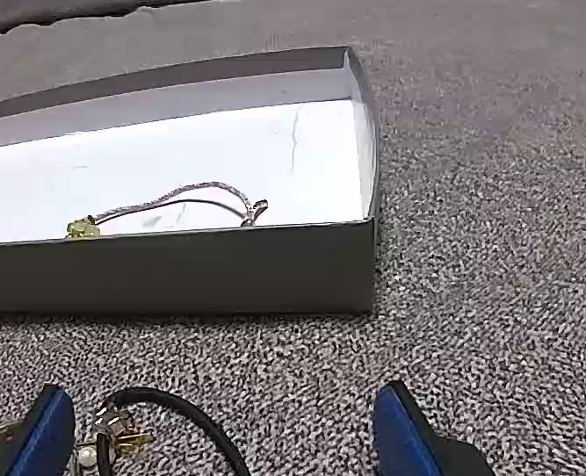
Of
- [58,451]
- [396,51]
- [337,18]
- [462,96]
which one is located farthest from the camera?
[337,18]

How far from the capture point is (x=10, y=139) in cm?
36.4

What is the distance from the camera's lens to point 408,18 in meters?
0.512

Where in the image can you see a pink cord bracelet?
(191,207)

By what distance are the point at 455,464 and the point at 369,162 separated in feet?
0.503

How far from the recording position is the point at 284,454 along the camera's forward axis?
0.140 metres

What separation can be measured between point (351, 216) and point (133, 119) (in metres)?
0.193

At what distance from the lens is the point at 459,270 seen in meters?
0.200

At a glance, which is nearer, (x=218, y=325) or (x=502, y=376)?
(x=502, y=376)

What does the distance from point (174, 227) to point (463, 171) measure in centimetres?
14.2

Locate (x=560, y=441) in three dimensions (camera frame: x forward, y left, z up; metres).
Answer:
(0.130, -0.076, -0.055)

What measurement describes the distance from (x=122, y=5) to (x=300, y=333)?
71.4 centimetres

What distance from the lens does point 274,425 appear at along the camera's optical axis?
0.490 ft

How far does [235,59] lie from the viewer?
0.329m

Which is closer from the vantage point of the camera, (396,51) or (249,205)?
(249,205)

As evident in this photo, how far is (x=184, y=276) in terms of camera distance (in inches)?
7.12

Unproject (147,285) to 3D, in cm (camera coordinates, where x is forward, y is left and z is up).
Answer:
(18.4, 5.1, -1.7)

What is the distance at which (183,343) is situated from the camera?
0.593ft

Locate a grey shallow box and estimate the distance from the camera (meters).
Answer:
(101, 279), 0.185 meters
